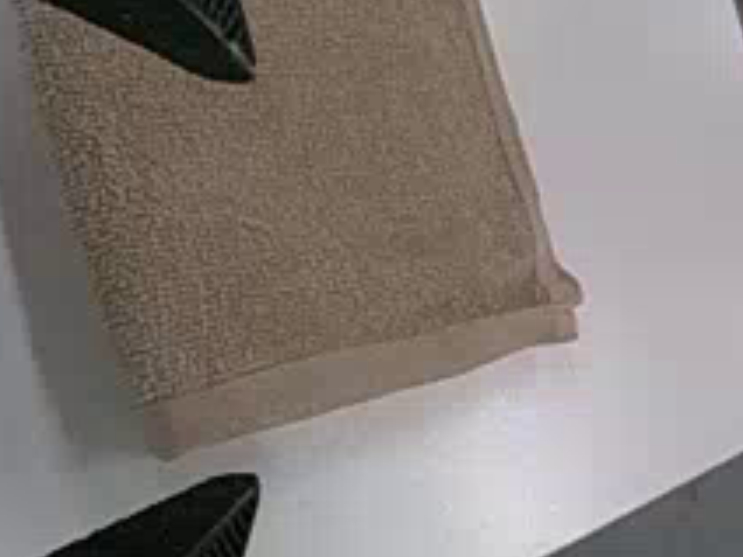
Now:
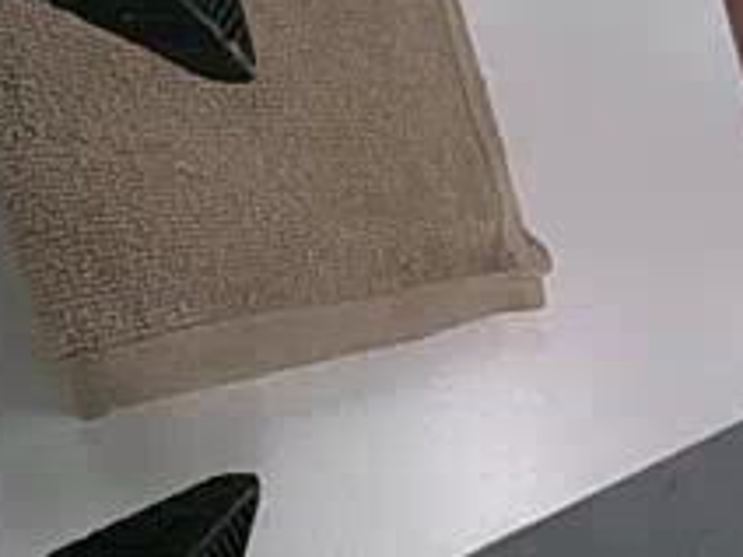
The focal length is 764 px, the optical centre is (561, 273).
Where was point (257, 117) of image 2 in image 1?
[308, 169]
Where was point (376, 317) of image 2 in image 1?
[422, 354]
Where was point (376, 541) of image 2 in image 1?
out of view
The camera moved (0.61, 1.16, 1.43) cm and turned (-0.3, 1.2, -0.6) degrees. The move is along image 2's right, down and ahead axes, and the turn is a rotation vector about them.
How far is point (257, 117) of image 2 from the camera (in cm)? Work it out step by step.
In image 1: (308, 169)
Lens distortion: small
Without the rotation = (308, 169) rotated by (0.3, -1.2, 0.6) degrees = (291, 161)
Parallax in y = 161 - 117 = 44 px
Pixels from centre = 161 - 273 = -112 px
Depth = (focal length * move down - pixels from centre * move ahead) / parallax = (764 * 1.16 - (-112) * 1.43) / 44 = (886.24 - (-160.16)) / 44 = 1046.4 / 44 = 23.8 cm
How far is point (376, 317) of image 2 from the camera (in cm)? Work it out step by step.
In image 1: (422, 354)
Lens distortion: small
Without the rotation = (422, 354) rotated by (0.3, -1.2, 0.6) degrees = (405, 349)
Parallax in y = 349 - 317 = 32 px
Pixels from centre = 349 - 273 = 76 px
Depth = (focal length * move down - pixels from centre * move ahead) / parallax = (764 * 1.16 - 76 * 1.43) / 32 = (886.24 - 108.68) / 32 = 777.56 / 32 = 24.3 cm
